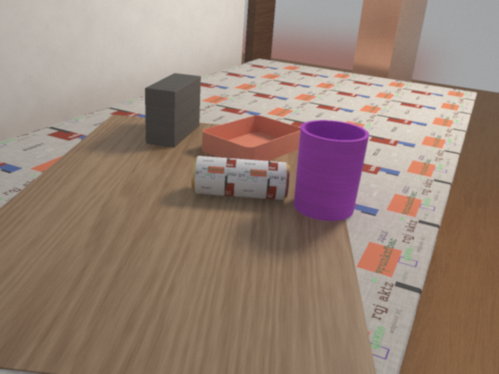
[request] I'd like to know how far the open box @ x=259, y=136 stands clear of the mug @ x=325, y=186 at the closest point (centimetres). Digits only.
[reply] 12.0
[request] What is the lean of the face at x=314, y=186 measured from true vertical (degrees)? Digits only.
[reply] 2
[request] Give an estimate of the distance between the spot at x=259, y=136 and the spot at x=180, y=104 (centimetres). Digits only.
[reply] 17.1
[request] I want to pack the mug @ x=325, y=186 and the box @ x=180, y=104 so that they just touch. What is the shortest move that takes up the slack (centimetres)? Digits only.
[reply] 26.2
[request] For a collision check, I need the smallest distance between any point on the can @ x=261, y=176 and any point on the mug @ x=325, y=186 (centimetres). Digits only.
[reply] 0.9
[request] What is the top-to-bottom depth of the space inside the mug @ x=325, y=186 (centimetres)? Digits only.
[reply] 11.0
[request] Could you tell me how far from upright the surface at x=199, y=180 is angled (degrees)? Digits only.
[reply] 7
